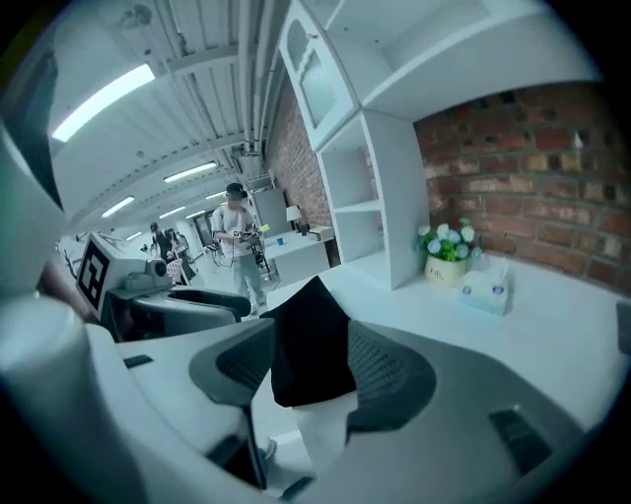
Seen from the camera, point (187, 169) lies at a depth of 2333 millimetres.
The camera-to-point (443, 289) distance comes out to 347 millimetres.
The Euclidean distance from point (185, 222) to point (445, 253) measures 5443 millimetres.
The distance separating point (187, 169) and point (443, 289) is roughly 4051 millimetres.
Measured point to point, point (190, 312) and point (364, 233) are 677 millimetres apart.
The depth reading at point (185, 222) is 3620 millimetres.
